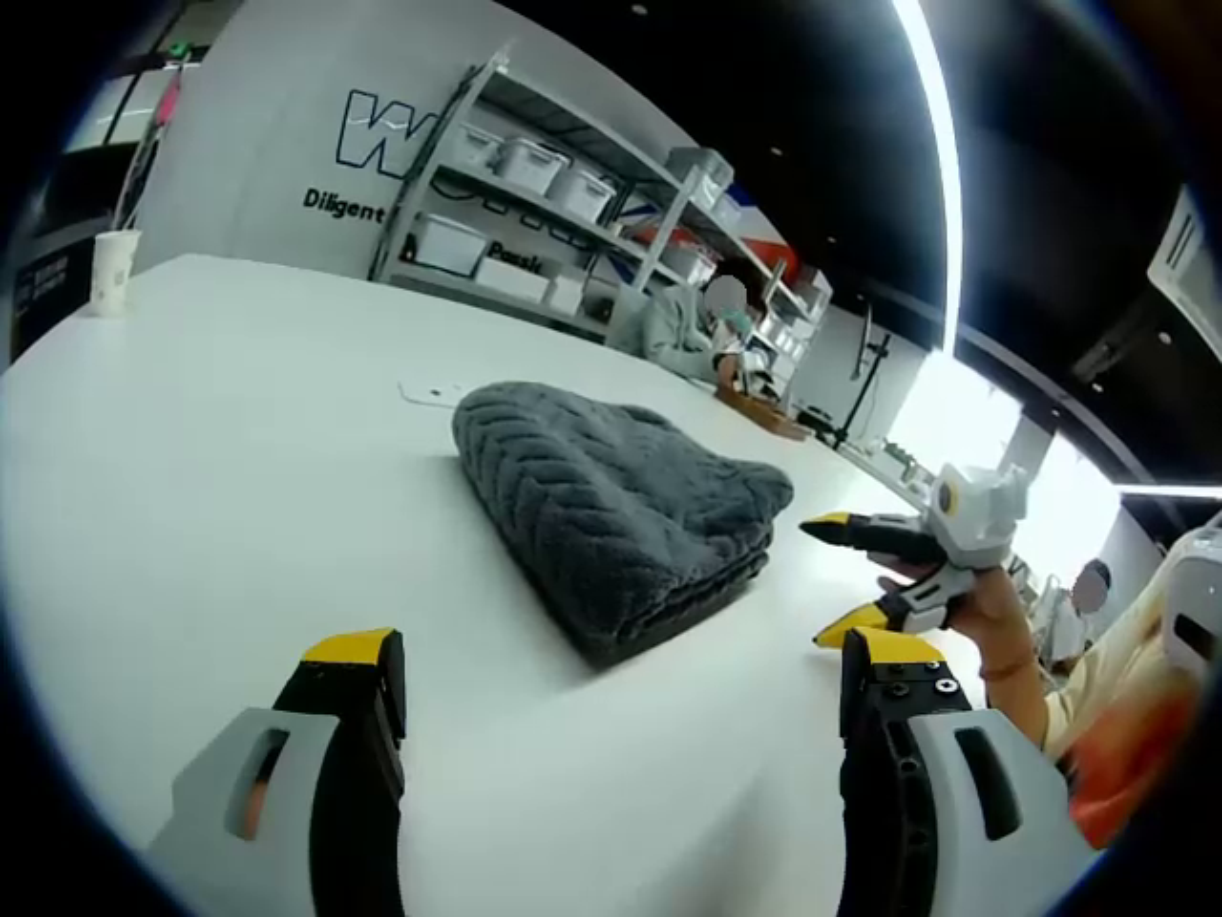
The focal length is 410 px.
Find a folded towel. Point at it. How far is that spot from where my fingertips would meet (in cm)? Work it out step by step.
Where the fingertips would meet: pixel (611, 614), depth ≈ 12.4 cm
Folded towel: pixel (619, 509), depth ≈ 19.3 cm
Ahead = object depth − fingertip depth = 19.3 − 12.4 = 6.9 cm
Right of the fingertips ≈ 0.3 cm
Down from the fingertips ≈ -2.6 cm
Distance = √(ahead² + right² + down²) = √(6.9² + 0.3² + (-2.6)²) = 7.4 cm
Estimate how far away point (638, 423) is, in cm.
31.6
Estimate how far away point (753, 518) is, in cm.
23.4
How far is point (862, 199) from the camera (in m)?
2.581
